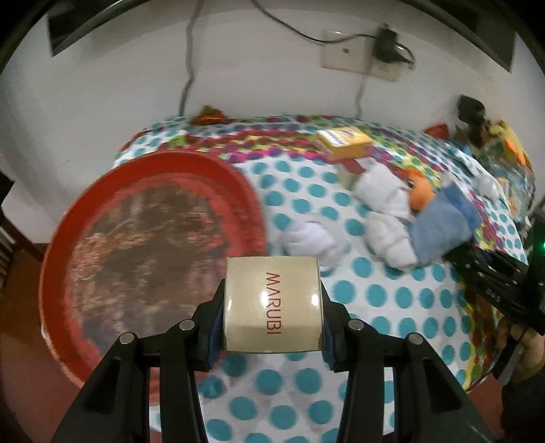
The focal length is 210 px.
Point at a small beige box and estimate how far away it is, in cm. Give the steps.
Pixel: (272, 303)
Opposite edges: (223, 304), (322, 304)
Size in the image = 322 - 223 = 99 px
True size: about 4.4 cm
Distance from the camera = focal length * true size / size in the image = 210 * 4.4 / 99 = 9.3 cm
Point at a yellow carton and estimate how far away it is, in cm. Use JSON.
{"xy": [345, 141], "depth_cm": 28.9}
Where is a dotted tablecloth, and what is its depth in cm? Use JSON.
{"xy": [374, 293], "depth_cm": 19.0}
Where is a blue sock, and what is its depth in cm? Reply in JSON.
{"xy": [442, 225], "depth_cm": 16.8}
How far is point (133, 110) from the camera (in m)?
0.345
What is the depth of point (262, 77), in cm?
32.7
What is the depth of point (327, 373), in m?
0.149
